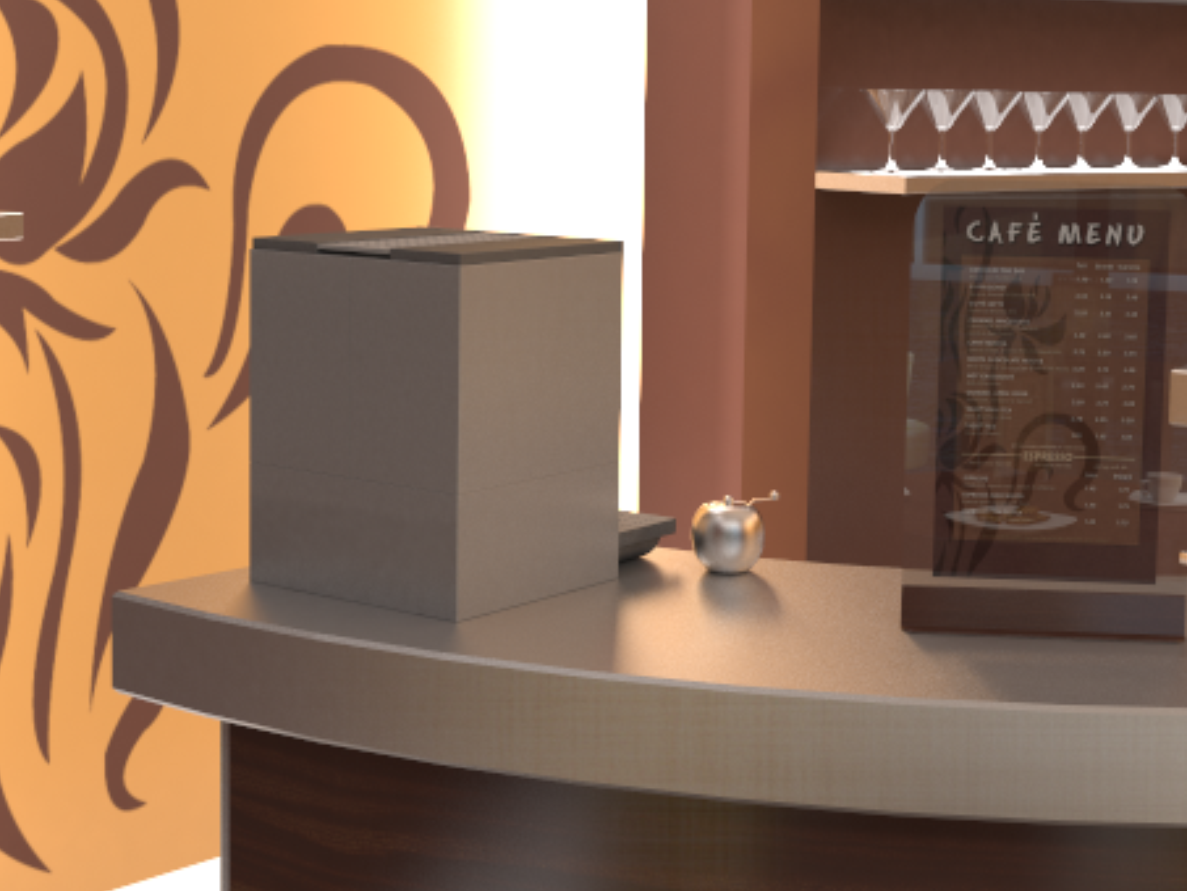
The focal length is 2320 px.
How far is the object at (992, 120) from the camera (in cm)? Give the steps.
Edge pixels: (995, 90), (995, 172)
Physical size ≈ 17.7 cm
Size in the image = 172 - 90 = 82 px
Depth = focal length · physical size / size in the image = 2320 · 17.7 / 82 = 500.8 cm
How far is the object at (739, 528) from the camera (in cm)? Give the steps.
Edge pixels: (691, 533), (765, 533)
Physical size ≈ 7.6 cm
Size in the image = 765 - 691 = 74 px
Depth = focal length · physical size / size in the image = 2320 · 7.6 / 74 = 238.3 cm
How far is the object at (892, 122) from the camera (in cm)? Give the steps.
Edge pixels: (894, 88), (894, 173)
Physical size ≈ 17.7 cm
Size in the image = 173 - 88 = 85 px
Depth = focal length · physical size / size in the image = 2320 · 17.7 / 85 = 483.1 cm
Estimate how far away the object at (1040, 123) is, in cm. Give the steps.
Edge pixels: (1043, 92), (1043, 172)
Physical size ≈ 17.7 cm
Size in the image = 172 - 92 = 80 px
Depth = focal length · physical size / size in the image = 2320 · 17.7 / 80 = 513.3 cm
